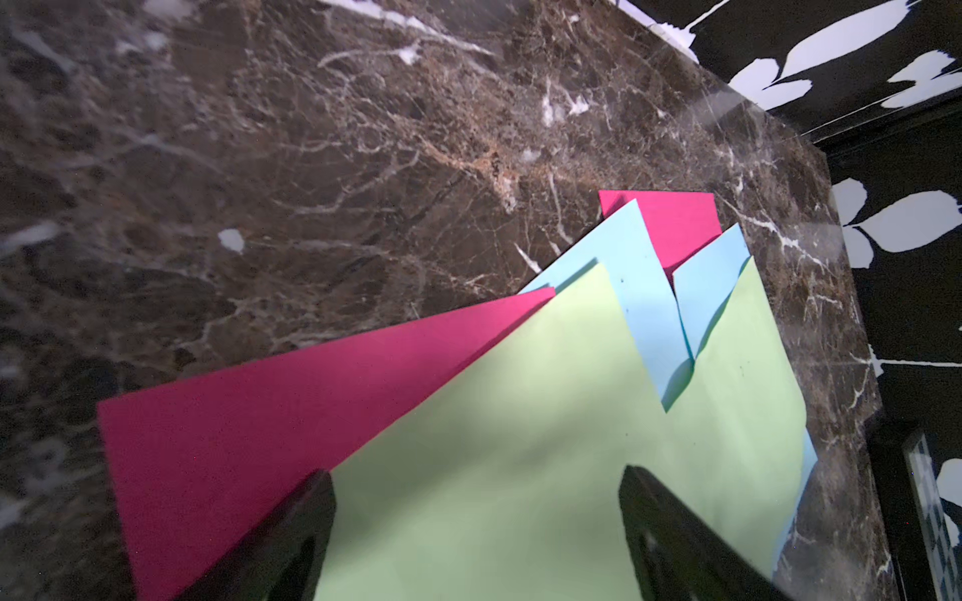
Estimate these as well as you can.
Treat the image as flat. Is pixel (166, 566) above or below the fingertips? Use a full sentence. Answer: Pixel (166, 566) appears below the fingertips in the image.
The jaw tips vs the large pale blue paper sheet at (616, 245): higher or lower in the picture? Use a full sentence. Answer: The jaw tips are lower in the picture.
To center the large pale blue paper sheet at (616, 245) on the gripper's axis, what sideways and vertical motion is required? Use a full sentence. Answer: The in-plane displacement between the gripper axis and the large pale blue paper sheet at (616, 245) amounts to 81 mm right and 24 mm up.
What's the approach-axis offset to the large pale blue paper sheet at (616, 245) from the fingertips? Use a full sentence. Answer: The fingertips would draw level with the large pale blue paper sheet at (616, 245) after a forward move of 118 mm.
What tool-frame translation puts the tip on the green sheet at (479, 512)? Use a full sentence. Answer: The fingertips will meet the green sheet at (479, 512) after a gripper-frame move of 2 mm right, 31 mm down and 11 mm forward.
